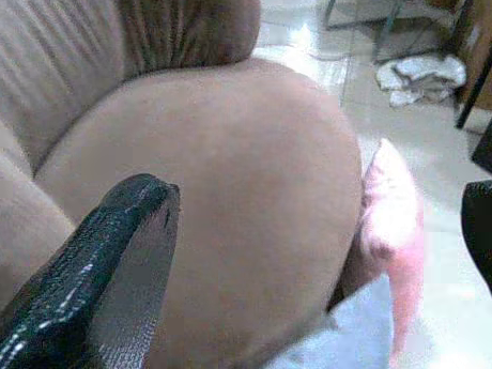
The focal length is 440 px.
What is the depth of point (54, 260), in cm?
6.5
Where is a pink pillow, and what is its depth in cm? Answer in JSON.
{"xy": [387, 246], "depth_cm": 61.9}
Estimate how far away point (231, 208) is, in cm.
57.7
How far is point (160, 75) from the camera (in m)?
0.863
